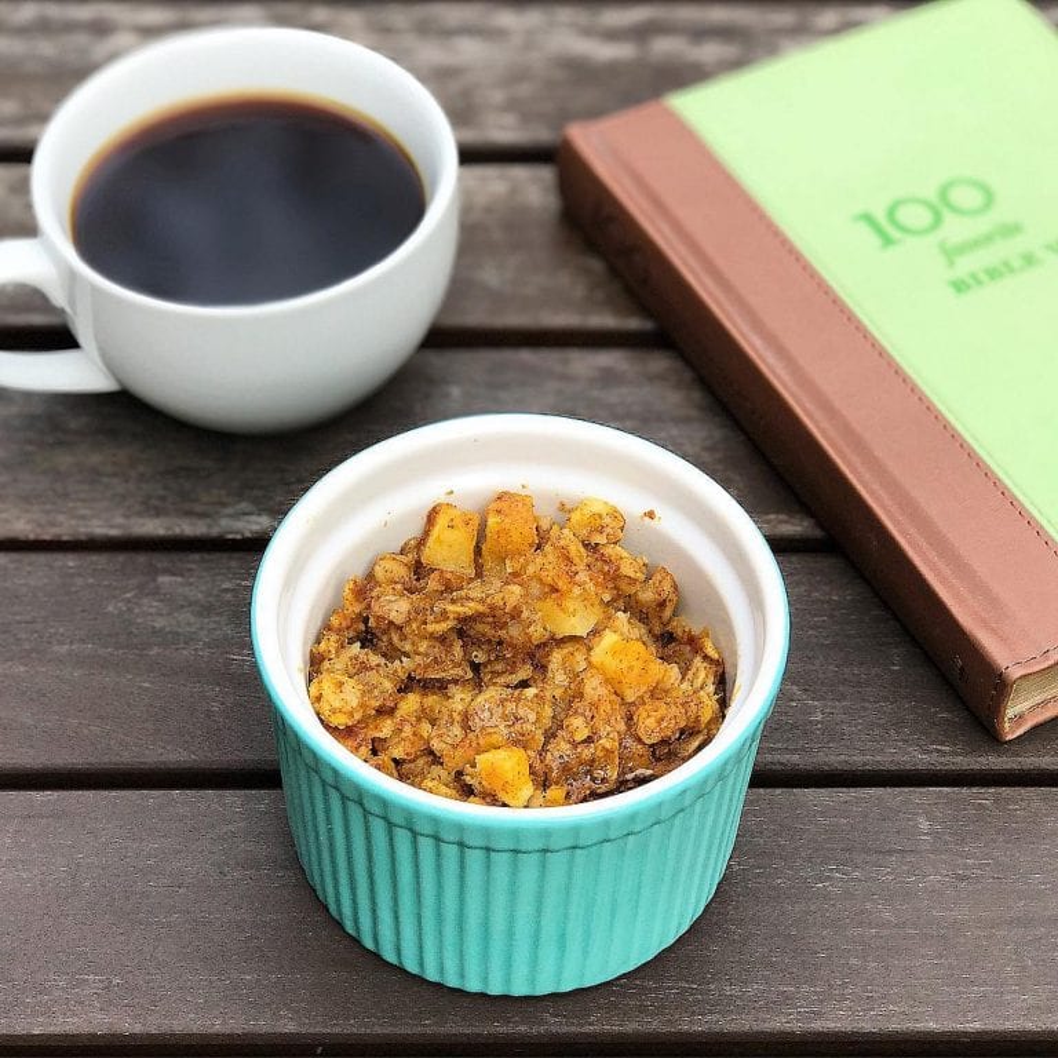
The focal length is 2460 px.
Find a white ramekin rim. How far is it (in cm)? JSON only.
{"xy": [491, 813], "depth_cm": 39.6}
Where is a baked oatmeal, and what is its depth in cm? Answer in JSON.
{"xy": [515, 661], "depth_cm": 44.8}
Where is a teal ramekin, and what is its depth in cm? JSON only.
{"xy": [515, 857], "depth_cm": 40.4}
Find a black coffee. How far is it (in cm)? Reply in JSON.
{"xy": [244, 201], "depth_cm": 51.7}
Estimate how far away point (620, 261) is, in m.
0.55
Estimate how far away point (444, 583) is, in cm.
45.3
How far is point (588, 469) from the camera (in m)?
0.46
